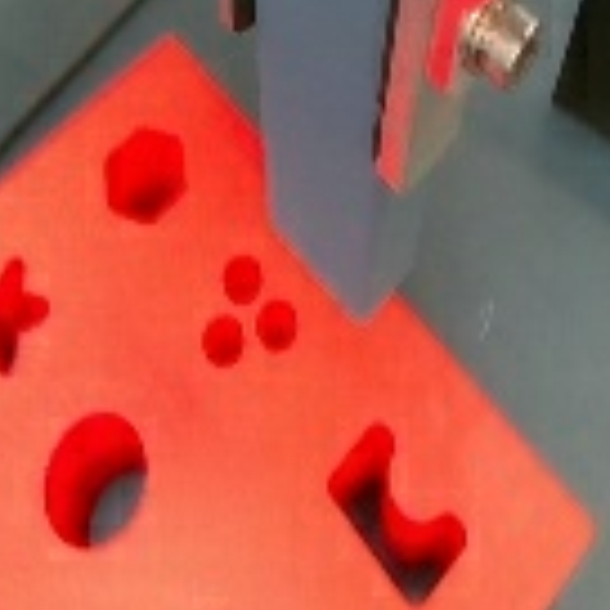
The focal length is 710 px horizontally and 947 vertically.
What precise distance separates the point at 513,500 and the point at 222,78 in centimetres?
22.2

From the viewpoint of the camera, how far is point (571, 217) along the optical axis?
13.01 inches

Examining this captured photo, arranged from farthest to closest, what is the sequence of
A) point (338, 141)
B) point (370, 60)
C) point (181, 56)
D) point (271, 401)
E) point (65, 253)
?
point (181, 56), point (65, 253), point (271, 401), point (338, 141), point (370, 60)

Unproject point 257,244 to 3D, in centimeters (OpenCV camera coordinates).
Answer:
(-1.8, -1.8, 27.4)

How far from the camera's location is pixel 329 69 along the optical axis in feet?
0.473

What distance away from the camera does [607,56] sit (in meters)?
0.315

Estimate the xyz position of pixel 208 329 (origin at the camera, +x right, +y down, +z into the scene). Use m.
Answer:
(-0.036, 0.006, 0.263)

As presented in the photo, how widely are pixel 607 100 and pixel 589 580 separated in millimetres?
164

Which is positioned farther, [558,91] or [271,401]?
[558,91]

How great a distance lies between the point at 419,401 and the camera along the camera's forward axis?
0.249 meters

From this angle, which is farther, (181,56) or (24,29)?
(24,29)

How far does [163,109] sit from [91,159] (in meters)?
0.034

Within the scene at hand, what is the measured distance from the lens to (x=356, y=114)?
5.78 inches

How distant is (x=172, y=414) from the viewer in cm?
25.1

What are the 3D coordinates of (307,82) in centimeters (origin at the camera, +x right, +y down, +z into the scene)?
(0.0, -3.7, 15.3)

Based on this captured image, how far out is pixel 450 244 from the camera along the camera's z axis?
1.075 ft

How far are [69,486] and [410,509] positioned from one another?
0.408ft

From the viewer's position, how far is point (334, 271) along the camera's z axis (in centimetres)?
18.8

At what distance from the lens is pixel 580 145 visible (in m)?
0.344

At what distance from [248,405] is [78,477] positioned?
71mm

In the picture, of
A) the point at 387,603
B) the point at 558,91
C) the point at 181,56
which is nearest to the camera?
the point at 387,603

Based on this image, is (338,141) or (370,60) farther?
(338,141)

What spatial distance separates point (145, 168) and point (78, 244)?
46mm
